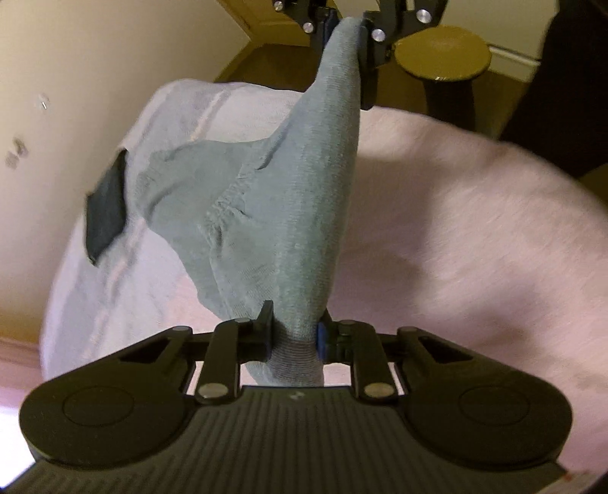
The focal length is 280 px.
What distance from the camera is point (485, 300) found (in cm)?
21.4

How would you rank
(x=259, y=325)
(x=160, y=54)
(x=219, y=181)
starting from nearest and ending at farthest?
(x=259, y=325) → (x=219, y=181) → (x=160, y=54)

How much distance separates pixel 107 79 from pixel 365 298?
5.877 ft

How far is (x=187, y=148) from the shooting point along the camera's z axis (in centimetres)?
51.6

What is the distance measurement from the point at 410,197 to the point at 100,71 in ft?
5.821

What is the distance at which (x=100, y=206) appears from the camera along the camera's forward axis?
70.4 centimetres

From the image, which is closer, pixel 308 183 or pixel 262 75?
pixel 308 183

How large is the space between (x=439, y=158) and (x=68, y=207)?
6.385 feet

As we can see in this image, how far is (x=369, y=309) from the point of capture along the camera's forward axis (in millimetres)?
268

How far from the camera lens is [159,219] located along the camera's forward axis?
48.3cm

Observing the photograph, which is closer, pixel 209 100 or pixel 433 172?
pixel 433 172

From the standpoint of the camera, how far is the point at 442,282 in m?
0.239

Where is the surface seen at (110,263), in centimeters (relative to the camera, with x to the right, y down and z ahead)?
(-50.0, 2.4, 61.4)

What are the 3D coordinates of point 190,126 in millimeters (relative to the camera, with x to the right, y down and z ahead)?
(-255, -291, 563)

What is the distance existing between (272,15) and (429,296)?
1.855 metres

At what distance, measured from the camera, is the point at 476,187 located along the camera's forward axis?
0.801ft

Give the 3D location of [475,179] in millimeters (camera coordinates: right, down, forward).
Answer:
(177, -78, 247)

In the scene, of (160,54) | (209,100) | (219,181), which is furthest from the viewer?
(160,54)

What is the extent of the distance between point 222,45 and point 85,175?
4.029 feet

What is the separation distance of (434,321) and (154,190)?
0.535 m

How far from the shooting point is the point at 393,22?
0.365 feet

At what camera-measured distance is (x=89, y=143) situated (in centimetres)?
123.7

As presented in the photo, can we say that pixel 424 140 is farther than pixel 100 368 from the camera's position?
Yes
